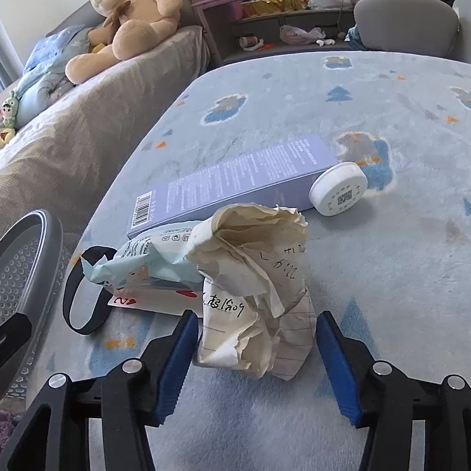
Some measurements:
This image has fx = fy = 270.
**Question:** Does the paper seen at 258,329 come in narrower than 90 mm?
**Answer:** Yes.

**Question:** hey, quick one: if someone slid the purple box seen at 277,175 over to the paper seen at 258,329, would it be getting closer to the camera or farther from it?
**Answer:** closer

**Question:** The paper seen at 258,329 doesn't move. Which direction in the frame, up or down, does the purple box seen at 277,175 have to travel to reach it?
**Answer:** down

